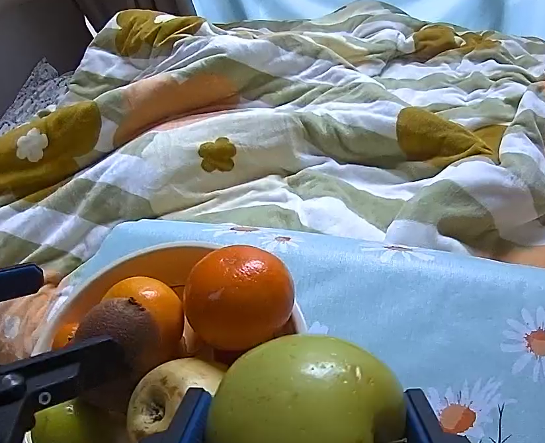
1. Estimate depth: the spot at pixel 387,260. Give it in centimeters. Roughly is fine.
28 cm.
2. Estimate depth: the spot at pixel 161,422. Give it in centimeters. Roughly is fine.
16 cm.
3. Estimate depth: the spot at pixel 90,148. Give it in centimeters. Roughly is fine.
78 cm.
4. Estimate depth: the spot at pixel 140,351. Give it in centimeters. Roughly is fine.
19 cm.
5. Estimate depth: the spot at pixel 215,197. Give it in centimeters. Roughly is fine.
67 cm.
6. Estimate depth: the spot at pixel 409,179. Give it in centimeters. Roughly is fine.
59 cm.
